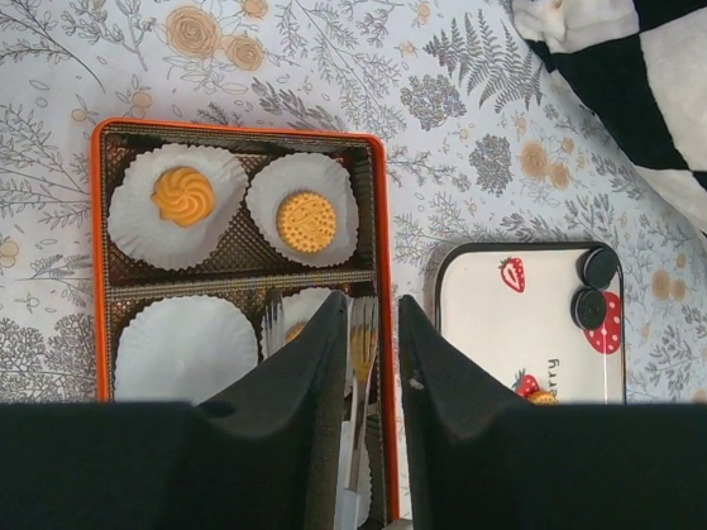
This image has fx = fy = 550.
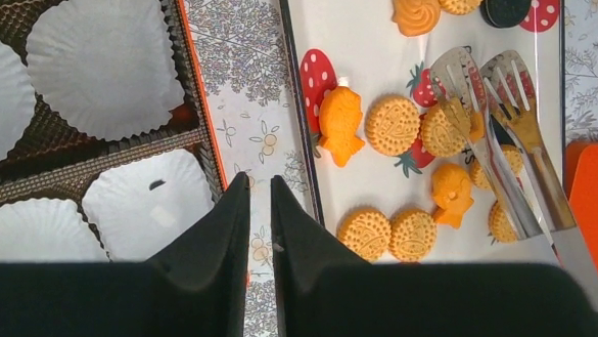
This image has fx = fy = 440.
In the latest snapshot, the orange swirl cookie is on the right.
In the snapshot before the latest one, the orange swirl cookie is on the left.
